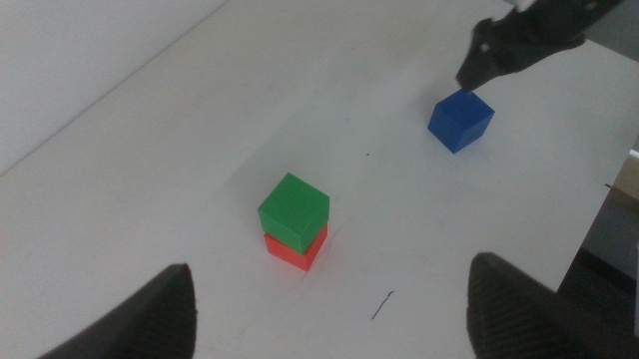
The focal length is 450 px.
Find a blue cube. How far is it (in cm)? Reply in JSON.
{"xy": [462, 114], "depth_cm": 55.4}
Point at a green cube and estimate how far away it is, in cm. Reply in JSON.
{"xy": [294, 208], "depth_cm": 41.7}
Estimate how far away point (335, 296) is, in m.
0.491
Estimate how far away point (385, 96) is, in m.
0.637
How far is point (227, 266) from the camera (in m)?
0.515
